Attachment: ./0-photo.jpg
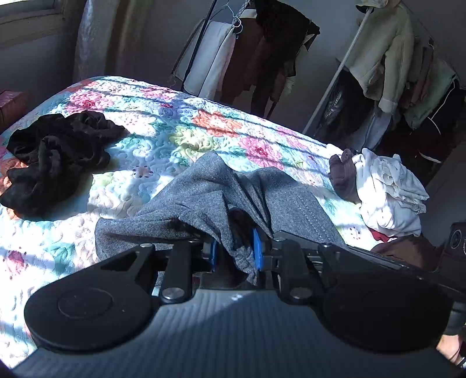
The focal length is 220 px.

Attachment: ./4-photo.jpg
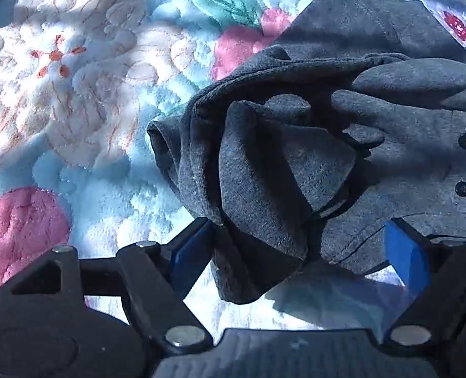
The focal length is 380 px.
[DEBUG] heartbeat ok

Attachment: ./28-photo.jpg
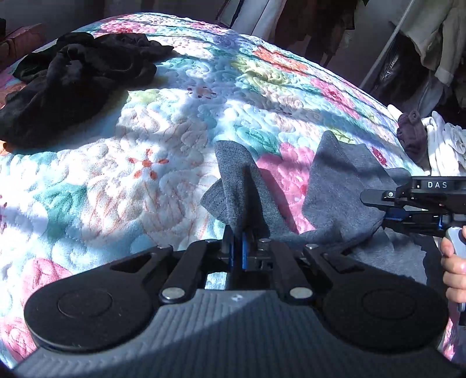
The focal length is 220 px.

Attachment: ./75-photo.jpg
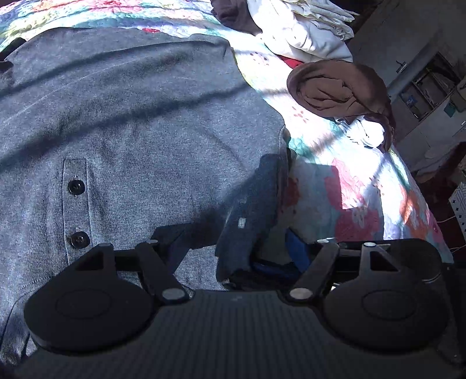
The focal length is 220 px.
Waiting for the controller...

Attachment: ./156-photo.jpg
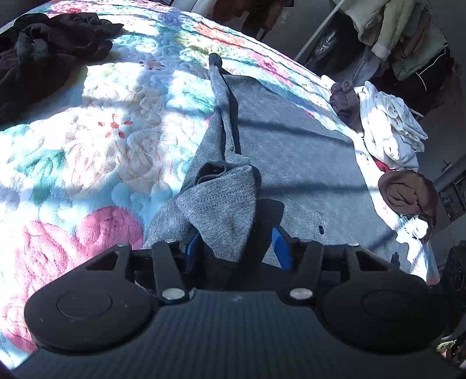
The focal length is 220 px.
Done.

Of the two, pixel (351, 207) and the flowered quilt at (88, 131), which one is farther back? pixel (351, 207)
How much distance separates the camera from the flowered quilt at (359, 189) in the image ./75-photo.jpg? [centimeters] approx. 32.6 centimetres
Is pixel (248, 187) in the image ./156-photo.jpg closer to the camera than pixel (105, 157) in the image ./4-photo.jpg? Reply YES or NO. YES
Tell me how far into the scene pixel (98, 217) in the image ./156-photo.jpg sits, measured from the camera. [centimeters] approx. 14.1 centimetres
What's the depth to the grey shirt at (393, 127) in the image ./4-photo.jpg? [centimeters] approx. 21.2 centimetres
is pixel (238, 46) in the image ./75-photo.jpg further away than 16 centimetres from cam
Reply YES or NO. YES
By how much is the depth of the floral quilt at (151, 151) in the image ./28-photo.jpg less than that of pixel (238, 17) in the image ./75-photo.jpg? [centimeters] 23.0 centimetres
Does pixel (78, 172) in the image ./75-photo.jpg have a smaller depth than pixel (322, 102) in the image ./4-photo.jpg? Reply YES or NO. YES
